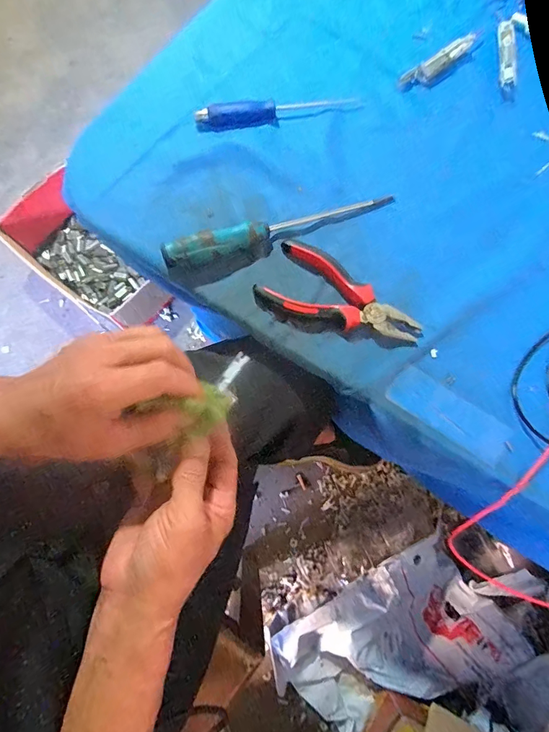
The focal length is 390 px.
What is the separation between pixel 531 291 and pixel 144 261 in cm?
39.5

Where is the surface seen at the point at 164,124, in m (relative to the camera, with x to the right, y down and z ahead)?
(-0.124, -0.272, 0.424)

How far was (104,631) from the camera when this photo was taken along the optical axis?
264 mm

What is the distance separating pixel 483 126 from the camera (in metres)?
0.452

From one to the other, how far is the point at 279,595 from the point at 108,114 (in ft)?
3.122

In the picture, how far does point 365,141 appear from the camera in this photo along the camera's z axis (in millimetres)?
436

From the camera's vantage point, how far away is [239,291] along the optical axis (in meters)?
0.383

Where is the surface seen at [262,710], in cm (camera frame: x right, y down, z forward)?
(-2.7, 72.8, 83.7)

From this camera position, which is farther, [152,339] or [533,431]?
[533,431]

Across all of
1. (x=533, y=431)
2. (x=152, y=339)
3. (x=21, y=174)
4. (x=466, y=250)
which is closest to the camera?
(x=152, y=339)

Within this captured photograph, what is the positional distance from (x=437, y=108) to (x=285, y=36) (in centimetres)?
20.2

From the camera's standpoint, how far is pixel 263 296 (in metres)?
0.374

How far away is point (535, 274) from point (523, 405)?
0.446ft

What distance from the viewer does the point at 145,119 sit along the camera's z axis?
16.66 inches

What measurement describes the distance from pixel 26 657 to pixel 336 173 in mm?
500

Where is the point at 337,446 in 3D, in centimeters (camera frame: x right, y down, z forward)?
(13.1, 16.8, 81.7)

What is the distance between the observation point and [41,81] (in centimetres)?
119.5

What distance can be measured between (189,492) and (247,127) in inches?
15.45

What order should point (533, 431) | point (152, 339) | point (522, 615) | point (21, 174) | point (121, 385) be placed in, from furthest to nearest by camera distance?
point (21, 174) → point (522, 615) → point (533, 431) → point (152, 339) → point (121, 385)

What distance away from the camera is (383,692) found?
2.707 ft

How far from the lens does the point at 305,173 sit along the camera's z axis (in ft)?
1.377

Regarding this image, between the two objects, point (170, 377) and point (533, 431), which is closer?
point (170, 377)

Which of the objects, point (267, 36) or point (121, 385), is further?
point (267, 36)
